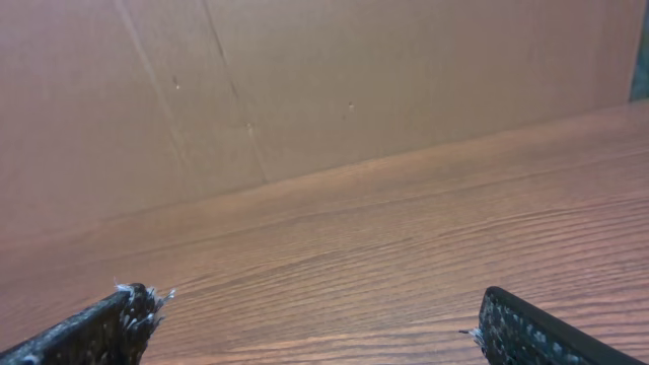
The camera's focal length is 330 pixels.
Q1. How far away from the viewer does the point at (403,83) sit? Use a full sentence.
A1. From where the picture was taken, the point at (403,83) is about 22.3 inches away.

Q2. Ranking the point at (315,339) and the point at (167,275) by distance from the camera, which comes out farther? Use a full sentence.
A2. Between the point at (315,339) and the point at (167,275), the more distant from the lens is the point at (167,275).

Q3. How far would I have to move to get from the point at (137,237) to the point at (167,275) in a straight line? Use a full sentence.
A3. The actual distance between the point at (137,237) and the point at (167,275) is close to 7.0 inches.

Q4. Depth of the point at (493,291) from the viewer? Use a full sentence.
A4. Measured from the camera, the point at (493,291) is 3.6 inches away.

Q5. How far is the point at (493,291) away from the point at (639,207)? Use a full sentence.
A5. A straight line from the point at (493,291) to the point at (639,207) would be 15.0 inches long.

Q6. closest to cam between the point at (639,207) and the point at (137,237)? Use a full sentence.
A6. Looking at the point at (639,207) and the point at (137,237), what sits nearer the lens is the point at (639,207).

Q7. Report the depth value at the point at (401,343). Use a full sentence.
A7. The scene depth at the point at (401,343) is 10.9 inches.

